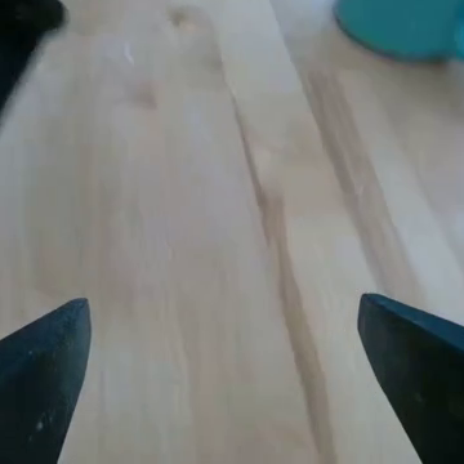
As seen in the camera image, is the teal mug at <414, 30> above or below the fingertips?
above
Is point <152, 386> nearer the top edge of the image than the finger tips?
no
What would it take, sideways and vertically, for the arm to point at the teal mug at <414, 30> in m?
right: 0.135m and up: 0.089m
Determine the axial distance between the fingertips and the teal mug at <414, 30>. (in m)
0.193m
